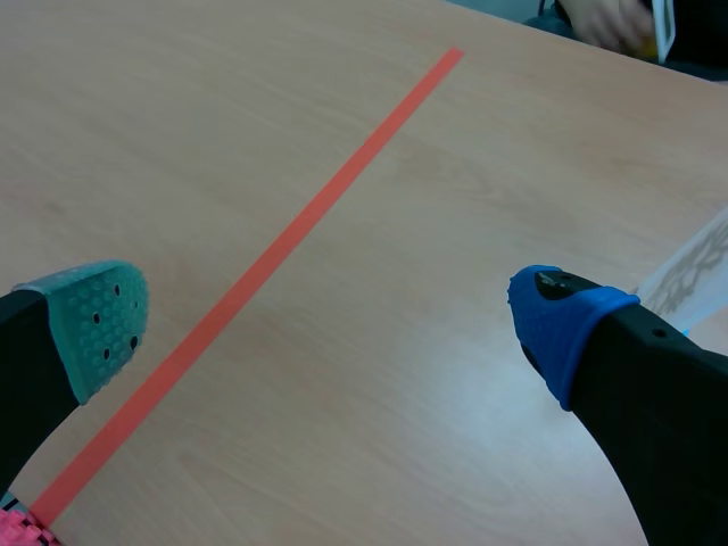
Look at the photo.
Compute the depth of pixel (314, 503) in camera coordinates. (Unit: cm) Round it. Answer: Pixel (314, 503) sits about 29 centimetres away.
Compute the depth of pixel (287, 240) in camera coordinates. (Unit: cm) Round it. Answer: Pixel (287, 240) sits about 40 centimetres away.
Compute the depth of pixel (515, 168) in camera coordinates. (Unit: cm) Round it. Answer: Pixel (515, 168) sits about 44 centimetres away.
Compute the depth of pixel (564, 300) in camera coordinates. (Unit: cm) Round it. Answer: Pixel (564, 300) sits about 9 centimetres away.
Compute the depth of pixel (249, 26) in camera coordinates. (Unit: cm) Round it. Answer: Pixel (249, 26) sits about 57 centimetres away.
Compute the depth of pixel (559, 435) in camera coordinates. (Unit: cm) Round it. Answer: Pixel (559, 435) sits about 31 centimetres away.
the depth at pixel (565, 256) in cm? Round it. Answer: About 39 centimetres from the camera.
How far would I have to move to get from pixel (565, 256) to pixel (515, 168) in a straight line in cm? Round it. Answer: approx 11 centimetres
